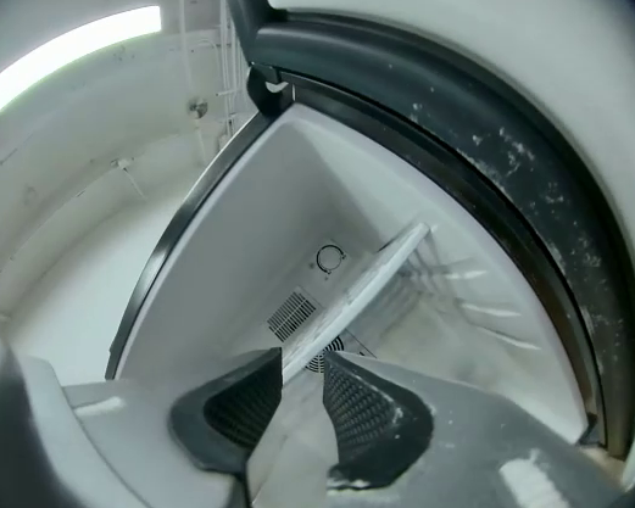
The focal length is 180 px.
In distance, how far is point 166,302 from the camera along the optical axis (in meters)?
0.125

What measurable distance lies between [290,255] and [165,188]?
6.624ft

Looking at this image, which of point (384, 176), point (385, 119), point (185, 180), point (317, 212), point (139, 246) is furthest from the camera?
point (185, 180)

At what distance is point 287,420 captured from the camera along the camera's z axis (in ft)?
0.853

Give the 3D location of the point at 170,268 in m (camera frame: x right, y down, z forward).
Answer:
(-0.107, 0.010, 0.111)

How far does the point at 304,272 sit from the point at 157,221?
5.586ft

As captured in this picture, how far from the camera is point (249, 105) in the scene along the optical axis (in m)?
1.626

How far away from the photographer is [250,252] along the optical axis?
0.176 metres

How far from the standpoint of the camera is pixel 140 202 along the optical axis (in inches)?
51.41

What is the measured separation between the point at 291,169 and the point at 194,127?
202.7 centimetres

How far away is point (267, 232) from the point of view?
0.568ft

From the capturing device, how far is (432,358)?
0.253m

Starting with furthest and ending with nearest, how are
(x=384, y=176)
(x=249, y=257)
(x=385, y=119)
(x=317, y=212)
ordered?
1. (x=317, y=212)
2. (x=249, y=257)
3. (x=384, y=176)
4. (x=385, y=119)

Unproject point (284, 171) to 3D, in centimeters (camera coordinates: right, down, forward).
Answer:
(-2.4, -6.4, 13.3)

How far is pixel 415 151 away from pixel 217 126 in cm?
220.3

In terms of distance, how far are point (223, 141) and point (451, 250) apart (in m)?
2.310

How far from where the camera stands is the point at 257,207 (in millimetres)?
142

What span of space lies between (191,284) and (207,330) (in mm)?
106

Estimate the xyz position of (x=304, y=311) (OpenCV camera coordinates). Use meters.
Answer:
(-0.021, 0.093, 0.290)

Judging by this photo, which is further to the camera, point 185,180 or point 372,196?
point 185,180

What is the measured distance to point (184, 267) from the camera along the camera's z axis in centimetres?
12.1

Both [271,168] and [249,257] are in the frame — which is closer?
[271,168]

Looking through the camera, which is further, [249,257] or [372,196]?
[249,257]
